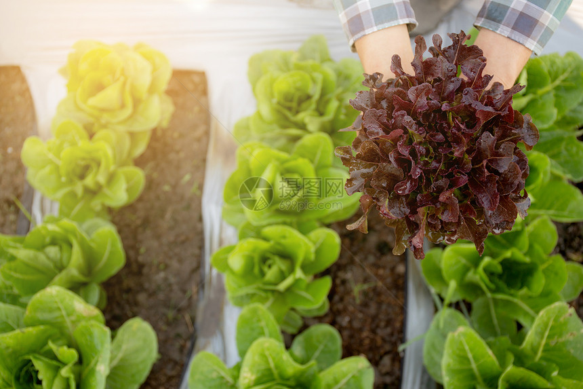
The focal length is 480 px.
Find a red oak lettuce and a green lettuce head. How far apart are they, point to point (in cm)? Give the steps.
Red oak lettuce: pixel (439, 149), depth ≈ 56.8 cm
Green lettuce head: pixel (287, 185), depth ≈ 89.6 cm
Difference across the image ≈ 18.6 cm
Depth difference = 89.6 - 56.8 = 32.8 cm
Distance = sqrt(difference across the image^2 + depth difference^2) = sqrt(18.6^2 + 32.8^2) = 37.7 cm
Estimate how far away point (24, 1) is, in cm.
117.4
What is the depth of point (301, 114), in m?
0.971
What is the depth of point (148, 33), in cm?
118.1
